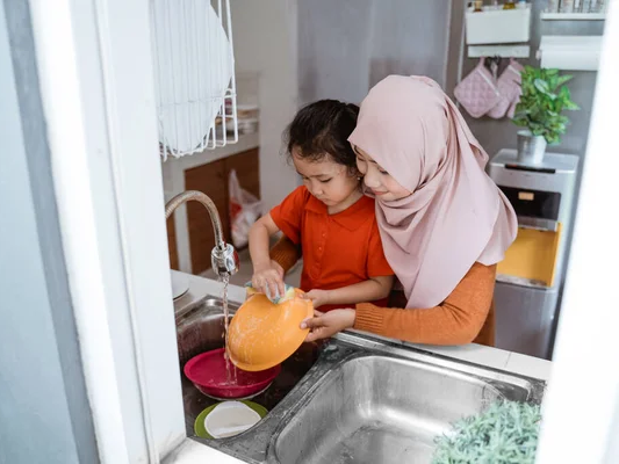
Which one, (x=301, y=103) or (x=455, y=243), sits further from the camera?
(x=301, y=103)

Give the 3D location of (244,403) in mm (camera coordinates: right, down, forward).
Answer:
(-134, 354, 1128)

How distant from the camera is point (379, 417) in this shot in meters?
1.08

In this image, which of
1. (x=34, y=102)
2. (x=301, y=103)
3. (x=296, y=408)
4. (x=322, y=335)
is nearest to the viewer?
(x=34, y=102)

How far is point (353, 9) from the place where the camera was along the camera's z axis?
2.70 m

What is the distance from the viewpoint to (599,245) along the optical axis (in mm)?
403

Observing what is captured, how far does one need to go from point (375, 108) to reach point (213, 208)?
0.39 meters

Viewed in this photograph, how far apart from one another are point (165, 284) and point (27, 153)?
0.22 meters

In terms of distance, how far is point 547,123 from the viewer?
7.23ft

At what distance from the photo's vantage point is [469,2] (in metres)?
2.55

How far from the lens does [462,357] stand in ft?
3.38

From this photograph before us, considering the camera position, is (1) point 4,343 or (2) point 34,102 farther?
(1) point 4,343

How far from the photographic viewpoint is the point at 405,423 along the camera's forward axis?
1060 mm

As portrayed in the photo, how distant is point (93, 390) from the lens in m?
0.68

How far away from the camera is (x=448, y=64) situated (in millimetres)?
2647

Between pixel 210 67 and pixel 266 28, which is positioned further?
pixel 266 28

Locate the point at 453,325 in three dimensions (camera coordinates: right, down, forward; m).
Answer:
(0.27, 0.18, 1.04)

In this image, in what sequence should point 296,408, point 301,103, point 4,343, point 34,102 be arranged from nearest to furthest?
point 34,102, point 4,343, point 296,408, point 301,103

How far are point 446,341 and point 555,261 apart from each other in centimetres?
140

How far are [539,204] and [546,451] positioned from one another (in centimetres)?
184

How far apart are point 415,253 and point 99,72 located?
31.2 inches

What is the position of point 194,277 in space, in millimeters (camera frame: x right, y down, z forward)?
(-296, 118, 1403)

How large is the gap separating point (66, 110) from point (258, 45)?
8.08 ft
